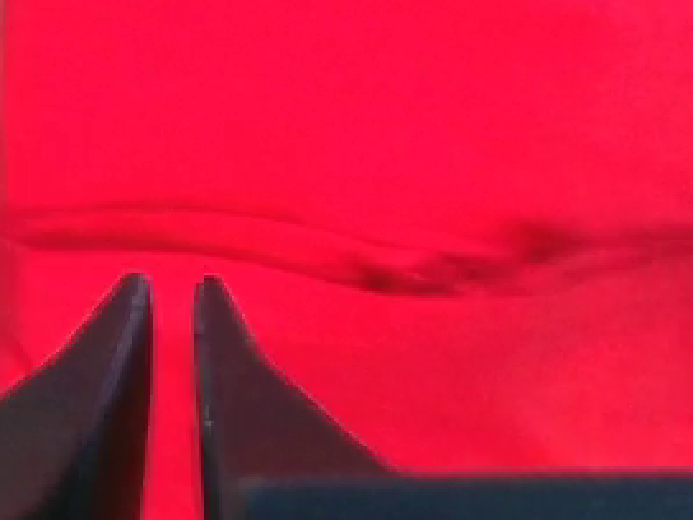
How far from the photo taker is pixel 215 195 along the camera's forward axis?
0.240 m

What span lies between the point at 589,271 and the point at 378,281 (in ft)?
0.219

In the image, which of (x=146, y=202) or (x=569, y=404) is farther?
(x=569, y=404)

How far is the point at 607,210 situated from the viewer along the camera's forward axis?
295mm

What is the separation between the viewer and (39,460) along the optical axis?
80 mm

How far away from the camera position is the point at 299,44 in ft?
0.800

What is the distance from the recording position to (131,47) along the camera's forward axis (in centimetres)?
22.4

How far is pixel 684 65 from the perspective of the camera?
300 millimetres

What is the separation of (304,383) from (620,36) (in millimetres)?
132

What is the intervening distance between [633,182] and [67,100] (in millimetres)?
165

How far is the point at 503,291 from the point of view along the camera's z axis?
0.282m

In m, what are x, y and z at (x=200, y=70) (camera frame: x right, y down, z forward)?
(-0.035, -0.045, 0.233)

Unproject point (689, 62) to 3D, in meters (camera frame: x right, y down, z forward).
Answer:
(0.099, -0.058, 0.301)

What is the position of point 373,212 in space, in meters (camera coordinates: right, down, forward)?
(0.006, -0.012, 0.260)

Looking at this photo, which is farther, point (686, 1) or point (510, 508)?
point (686, 1)

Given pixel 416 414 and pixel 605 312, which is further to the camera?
pixel 605 312

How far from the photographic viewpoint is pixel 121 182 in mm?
228

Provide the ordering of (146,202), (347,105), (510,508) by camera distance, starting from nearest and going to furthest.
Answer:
(510,508), (146,202), (347,105)

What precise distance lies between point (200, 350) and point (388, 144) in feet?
0.504

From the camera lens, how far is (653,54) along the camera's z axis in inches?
11.59

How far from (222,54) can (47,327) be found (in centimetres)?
7.6

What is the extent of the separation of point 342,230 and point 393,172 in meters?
0.020

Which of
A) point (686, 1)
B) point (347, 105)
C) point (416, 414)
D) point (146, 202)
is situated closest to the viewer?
point (146, 202)
